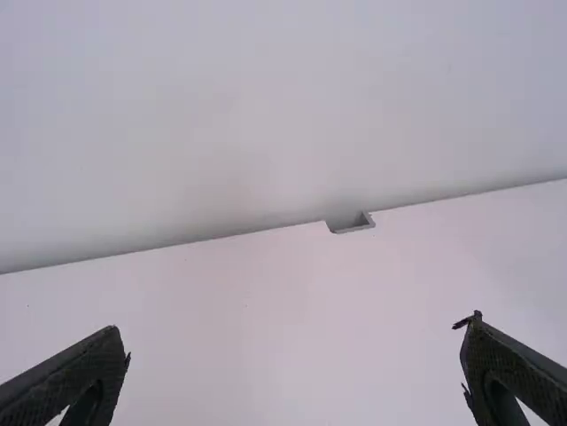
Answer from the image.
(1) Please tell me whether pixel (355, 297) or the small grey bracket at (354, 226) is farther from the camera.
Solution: the small grey bracket at (354, 226)
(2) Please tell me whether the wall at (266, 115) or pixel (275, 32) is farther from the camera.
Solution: the wall at (266, 115)
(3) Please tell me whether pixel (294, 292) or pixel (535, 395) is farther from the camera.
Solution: pixel (294, 292)
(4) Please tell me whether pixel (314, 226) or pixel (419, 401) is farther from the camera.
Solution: pixel (314, 226)
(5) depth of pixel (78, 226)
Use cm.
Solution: 42.5 centimetres
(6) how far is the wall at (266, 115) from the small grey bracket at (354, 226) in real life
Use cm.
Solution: 22.0 centimetres
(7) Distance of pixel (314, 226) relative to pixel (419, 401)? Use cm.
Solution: 24.9 centimetres
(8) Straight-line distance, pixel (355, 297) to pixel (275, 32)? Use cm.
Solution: 29.5 centimetres
